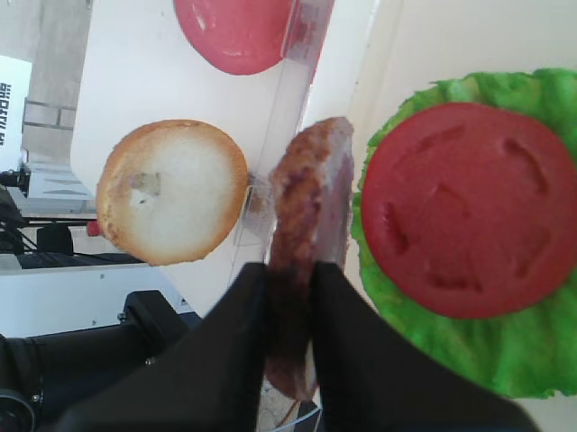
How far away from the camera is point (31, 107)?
10.288ft

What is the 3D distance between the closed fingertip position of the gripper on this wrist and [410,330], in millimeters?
84

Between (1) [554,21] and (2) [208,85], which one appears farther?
(2) [208,85]

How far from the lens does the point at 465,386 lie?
0.208ft

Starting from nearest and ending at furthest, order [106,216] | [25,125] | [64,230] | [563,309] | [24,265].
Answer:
1. [563,309]
2. [106,216]
3. [24,265]
4. [64,230]
5. [25,125]

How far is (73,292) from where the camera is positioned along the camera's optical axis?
91.2 cm

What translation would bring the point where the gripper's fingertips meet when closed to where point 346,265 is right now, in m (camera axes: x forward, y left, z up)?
(0.122, -0.031, -0.010)

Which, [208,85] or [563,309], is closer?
[563,309]

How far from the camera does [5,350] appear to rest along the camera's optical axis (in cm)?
35.0

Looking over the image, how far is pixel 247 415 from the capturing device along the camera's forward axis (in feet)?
0.257

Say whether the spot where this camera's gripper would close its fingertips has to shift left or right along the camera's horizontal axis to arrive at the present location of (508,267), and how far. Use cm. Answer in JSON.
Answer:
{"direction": "right", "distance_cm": 7.4}

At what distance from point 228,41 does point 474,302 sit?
0.184 meters

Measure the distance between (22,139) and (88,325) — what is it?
2446mm

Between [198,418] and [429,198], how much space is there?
0.140 m

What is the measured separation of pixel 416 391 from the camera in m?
0.061

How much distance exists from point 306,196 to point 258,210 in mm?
168

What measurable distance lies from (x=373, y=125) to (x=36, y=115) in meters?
3.518

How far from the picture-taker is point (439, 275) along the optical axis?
0.554 ft

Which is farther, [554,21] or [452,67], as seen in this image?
[452,67]

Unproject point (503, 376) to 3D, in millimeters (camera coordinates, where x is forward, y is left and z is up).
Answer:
(156, -74, -62)

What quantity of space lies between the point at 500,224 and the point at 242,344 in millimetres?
112

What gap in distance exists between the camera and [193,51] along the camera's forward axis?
390mm

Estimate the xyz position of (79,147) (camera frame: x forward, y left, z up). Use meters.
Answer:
(0.609, 0.290, 0.075)

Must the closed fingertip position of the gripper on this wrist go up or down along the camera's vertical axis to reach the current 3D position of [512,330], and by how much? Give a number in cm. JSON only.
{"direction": "down", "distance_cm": 2.0}

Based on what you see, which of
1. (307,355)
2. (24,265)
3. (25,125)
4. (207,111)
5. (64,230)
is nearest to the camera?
(307,355)

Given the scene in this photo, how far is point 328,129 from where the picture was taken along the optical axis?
129mm

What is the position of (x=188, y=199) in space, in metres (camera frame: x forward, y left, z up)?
(0.276, 0.064, 0.001)
